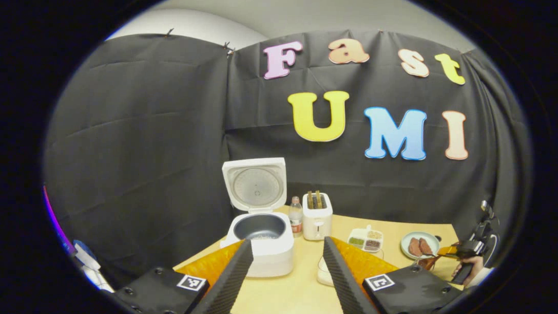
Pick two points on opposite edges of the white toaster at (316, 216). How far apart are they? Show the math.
Actual span ≈ 12.7 cm
Opposite edges: (303, 217), (332, 216)
Span in the image = √((332 - 303)² + (217 - 216)²) = 29 px
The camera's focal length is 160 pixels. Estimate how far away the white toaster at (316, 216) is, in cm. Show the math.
Distance = focal length × actual span / span in the image = 160 × 12.7 / 29 = 70.1 cm
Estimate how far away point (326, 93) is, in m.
0.856
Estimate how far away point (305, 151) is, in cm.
101.0
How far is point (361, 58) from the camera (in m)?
0.706
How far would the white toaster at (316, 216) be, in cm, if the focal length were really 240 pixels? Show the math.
Distance = focal length × actual span / span in the image = 240 × 12.7 / 29 = 105.1 cm
